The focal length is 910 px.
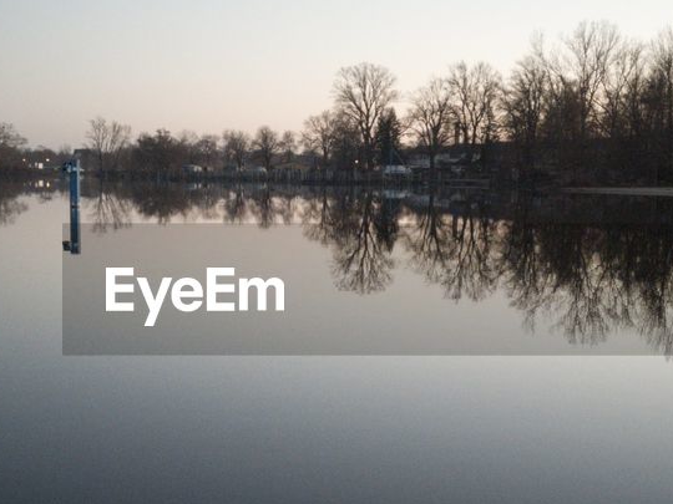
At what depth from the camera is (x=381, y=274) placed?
19.2 meters

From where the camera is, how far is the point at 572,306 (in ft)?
46.9

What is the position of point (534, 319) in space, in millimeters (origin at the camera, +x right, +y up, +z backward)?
(2831, -980, -13199)

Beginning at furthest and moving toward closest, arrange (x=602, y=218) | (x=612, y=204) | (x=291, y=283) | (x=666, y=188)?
(x=666, y=188), (x=612, y=204), (x=602, y=218), (x=291, y=283)

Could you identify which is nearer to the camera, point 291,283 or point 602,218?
point 291,283

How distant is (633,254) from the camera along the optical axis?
73.7 feet

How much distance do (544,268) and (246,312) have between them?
837 centimetres

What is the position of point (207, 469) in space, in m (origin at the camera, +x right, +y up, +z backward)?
(-0.92, -1.55, -6.38)

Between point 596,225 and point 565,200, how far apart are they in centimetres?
2624

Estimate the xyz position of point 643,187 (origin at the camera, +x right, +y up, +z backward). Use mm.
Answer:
(26117, 5429, -79108)

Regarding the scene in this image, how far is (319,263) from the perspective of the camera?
2123 centimetres

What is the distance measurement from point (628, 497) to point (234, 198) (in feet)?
205

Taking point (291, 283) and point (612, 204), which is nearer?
point (291, 283)

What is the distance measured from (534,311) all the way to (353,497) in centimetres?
847

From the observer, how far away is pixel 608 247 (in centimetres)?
2448

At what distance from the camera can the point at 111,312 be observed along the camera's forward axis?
13.3 metres

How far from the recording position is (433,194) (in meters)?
78.1

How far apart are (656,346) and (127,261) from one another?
42.4 ft

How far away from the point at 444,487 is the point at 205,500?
5.32 feet

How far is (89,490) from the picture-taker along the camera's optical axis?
5.87 meters

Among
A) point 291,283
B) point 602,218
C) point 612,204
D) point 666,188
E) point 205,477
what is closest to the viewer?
point 205,477

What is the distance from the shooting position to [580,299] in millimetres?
15083
